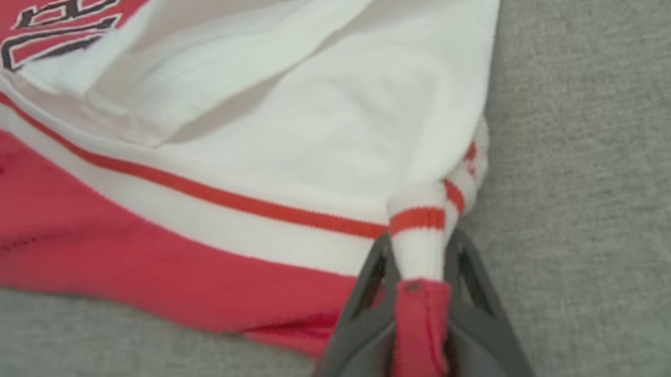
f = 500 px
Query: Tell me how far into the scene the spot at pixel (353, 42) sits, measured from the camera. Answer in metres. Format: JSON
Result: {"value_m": 0.14}
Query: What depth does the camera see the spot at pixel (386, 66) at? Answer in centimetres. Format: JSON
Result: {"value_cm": 13}
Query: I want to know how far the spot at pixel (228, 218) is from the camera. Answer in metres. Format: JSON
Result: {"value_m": 0.13}
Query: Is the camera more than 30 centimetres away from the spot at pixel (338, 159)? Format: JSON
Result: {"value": false}
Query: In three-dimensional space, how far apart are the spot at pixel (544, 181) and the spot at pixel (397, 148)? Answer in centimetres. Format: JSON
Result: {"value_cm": 4}
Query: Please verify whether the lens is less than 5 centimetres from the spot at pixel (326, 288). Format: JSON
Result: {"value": false}
